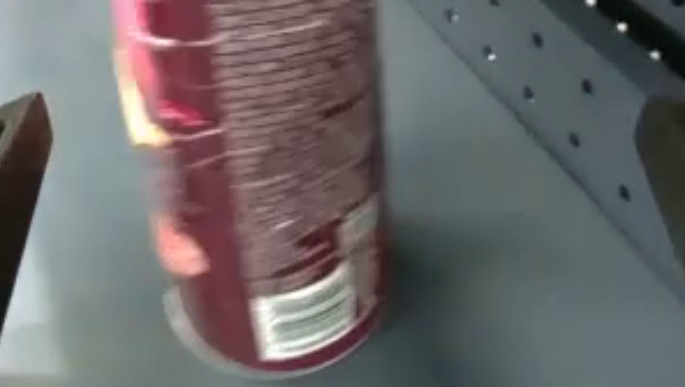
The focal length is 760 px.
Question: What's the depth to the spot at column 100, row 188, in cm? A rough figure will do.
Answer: 27

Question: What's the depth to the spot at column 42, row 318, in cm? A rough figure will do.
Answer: 23

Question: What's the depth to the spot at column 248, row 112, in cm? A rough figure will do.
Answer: 13

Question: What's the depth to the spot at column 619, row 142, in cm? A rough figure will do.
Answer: 24

